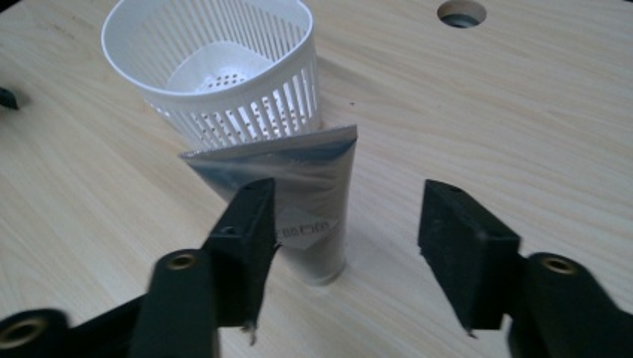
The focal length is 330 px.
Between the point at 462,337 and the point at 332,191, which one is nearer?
the point at 332,191

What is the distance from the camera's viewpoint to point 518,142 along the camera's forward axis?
0.854 feet

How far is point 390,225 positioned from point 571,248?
0.12 meters

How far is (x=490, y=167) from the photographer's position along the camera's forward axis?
0.25 metres

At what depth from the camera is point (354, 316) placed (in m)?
0.21

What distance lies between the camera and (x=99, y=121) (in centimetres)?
33.2

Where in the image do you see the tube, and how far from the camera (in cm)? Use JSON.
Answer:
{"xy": [299, 202], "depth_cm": 12.4}

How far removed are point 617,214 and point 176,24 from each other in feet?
1.24

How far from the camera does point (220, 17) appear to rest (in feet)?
0.97

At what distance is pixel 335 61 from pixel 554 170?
0.709 feet

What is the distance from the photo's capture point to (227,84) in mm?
332

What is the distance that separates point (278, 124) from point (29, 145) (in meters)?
0.28

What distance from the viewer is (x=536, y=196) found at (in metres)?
0.24

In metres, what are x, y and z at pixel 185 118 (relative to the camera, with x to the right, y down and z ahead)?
(-0.085, -0.039, 0.211)

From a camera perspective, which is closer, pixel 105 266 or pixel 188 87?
pixel 105 266

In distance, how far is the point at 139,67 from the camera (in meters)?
0.26

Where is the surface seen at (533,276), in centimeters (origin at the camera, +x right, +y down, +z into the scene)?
(4.3, 1.9, 6.3)

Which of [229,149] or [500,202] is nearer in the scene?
[229,149]
